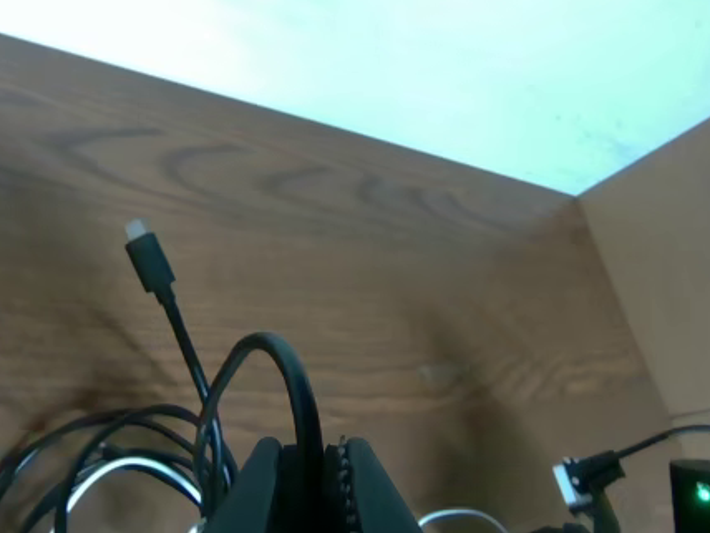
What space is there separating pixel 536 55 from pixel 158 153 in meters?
0.438

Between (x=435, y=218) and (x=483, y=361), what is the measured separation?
7.50 inches

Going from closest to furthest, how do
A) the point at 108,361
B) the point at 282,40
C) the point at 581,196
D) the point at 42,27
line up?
1. the point at 108,361
2. the point at 42,27
3. the point at 282,40
4. the point at 581,196

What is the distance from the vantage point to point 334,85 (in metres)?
0.593

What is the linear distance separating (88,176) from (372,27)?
30.3 centimetres

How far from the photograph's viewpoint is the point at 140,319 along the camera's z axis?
0.402 metres

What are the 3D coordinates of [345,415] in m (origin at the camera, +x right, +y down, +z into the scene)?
(-0.009, 0.135, 0.487)

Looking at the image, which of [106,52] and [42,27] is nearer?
[42,27]

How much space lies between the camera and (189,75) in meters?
0.526

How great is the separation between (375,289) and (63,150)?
0.326 meters

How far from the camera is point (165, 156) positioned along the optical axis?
18.91 inches

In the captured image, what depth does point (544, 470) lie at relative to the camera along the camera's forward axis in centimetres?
63.4

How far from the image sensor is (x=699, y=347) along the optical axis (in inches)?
34.00

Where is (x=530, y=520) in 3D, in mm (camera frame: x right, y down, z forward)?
(185, 271, 582)

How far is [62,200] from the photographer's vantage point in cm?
40.1

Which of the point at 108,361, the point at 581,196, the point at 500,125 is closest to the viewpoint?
the point at 108,361

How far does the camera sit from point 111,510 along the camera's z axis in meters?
0.335

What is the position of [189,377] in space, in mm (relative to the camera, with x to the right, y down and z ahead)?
(-129, 86, 408)

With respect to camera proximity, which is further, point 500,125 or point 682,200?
point 682,200

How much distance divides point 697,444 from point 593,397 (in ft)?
0.756

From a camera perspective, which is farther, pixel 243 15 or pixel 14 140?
pixel 243 15

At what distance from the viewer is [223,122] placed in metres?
0.545

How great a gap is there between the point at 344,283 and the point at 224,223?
5.46 inches
